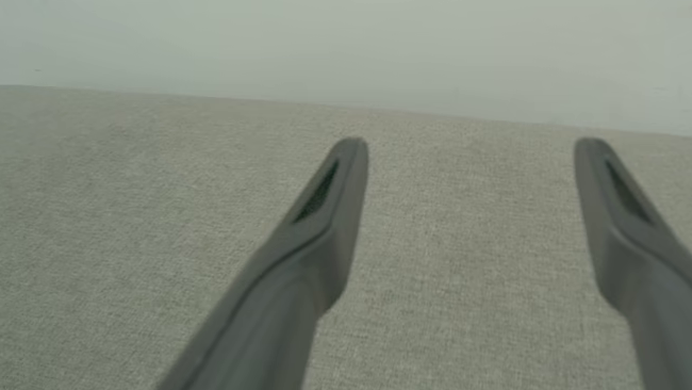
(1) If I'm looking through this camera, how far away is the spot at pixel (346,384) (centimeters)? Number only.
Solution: 26.2
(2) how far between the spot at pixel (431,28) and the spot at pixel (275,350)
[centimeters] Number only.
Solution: 58.5
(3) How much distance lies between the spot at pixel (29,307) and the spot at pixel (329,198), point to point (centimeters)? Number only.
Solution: 30.0
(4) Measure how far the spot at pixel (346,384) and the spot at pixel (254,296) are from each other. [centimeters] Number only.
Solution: 19.8
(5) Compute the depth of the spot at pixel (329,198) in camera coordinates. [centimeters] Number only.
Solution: 9.4
